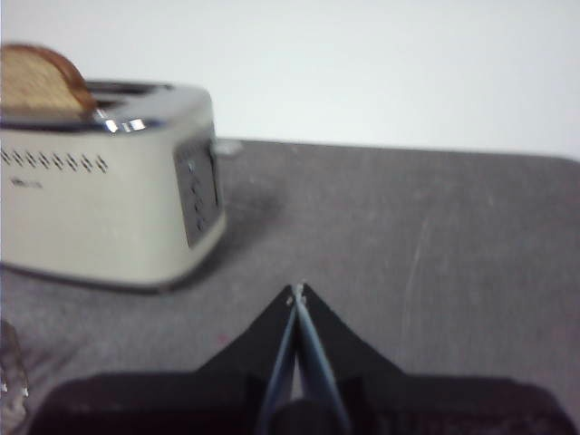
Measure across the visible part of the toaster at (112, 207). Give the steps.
Actual size ≈ 21.4 cm
Edge pixels: (111, 80), (114, 285)
Size in the image = √((114 − 111)² + (285 − 80)²) = 205 px
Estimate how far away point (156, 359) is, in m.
0.34
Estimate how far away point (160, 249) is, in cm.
37.6
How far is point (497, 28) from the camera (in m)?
0.65
